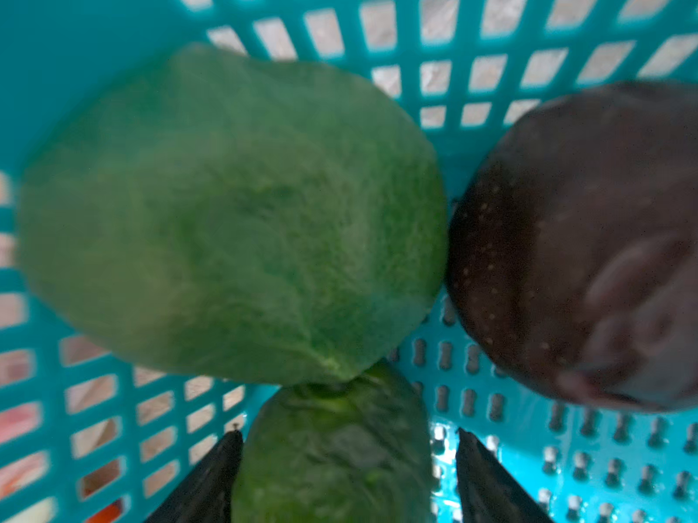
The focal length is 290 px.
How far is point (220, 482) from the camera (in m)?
0.077
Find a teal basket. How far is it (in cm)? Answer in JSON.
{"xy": [620, 456], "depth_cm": 9.7}
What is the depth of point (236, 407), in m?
0.122
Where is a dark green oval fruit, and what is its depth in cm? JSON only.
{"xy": [332, 476], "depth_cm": 6.3}
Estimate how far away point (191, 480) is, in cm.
7.2
